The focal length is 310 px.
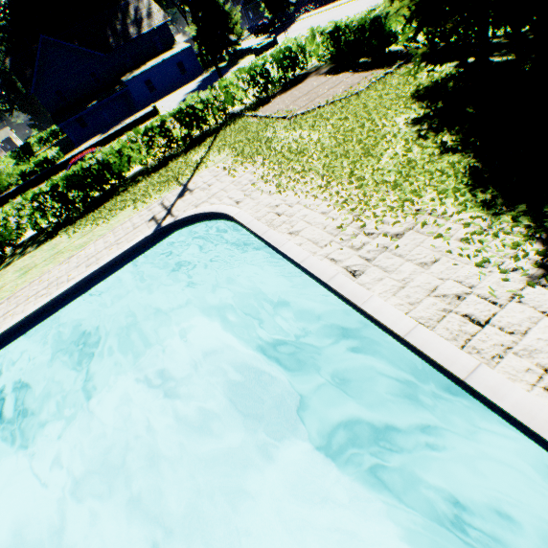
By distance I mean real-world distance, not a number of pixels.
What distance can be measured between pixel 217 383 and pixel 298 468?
3.17 metres

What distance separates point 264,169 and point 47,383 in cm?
1029

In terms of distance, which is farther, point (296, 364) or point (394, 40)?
point (394, 40)

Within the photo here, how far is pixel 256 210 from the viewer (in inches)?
330

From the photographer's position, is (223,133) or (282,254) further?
(223,133)

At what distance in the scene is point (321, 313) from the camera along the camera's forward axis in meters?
7.41

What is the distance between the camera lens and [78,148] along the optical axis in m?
37.3

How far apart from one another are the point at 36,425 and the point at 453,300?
12.8 m

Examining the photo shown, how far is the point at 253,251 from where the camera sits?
9622mm

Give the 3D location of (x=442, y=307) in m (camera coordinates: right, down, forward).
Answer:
(2.35, 0.46, 4.30)

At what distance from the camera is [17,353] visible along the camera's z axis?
9547 millimetres

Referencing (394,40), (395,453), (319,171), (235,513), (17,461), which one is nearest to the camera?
(395,453)

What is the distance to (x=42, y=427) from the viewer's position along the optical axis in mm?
10004

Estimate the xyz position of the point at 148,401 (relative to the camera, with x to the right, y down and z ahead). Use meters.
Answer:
(-3.65, 3.69, 8.91)

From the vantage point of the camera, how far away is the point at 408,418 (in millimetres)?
5834

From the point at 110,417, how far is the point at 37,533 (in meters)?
2.71

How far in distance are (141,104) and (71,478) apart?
147 feet

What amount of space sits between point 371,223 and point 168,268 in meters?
7.45

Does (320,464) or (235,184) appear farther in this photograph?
(235,184)

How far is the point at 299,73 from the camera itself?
18422 mm

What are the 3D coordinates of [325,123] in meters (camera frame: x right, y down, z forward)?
(1.83, -5.39, 10.87)

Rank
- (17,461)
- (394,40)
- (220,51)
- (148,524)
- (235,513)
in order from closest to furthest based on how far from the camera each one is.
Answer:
(235,513) → (148,524) → (17,461) → (394,40) → (220,51)

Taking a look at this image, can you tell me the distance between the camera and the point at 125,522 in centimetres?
662
